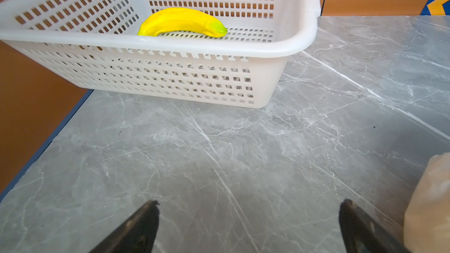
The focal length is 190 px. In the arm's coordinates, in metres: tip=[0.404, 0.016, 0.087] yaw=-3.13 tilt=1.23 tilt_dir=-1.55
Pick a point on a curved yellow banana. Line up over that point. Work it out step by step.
Curved yellow banana: at (169, 20)
Going straight down, the gripper lands at: (251, 243)
Offset right in the image ≈ -0.137 m
Offset up in the image ≈ 0.302 m
Image right, in the arm's axes = (cos(yaw), sin(yaw)) = (cos(-3.13), sin(-3.13)) = (-1.000, -0.012)
Image up, in the arm's axes = (-sin(yaw), cos(yaw)) = (0.012, -1.000)
Move = offset right * image right + offset up * image up = -0.137 * (-1.000, -0.012) + 0.302 * (0.012, -1.000) = (0.141, -0.300) m
Goal = tip + move = (0.404, 0.016) + (0.141, -0.300) = (0.545, -0.284) m
Length of the move = sqrt(0.141^2 + (-0.300)^2) = 0.331 m
Lined up to begin with (within 0.02 m)? 0.331 >= 0.02, so no
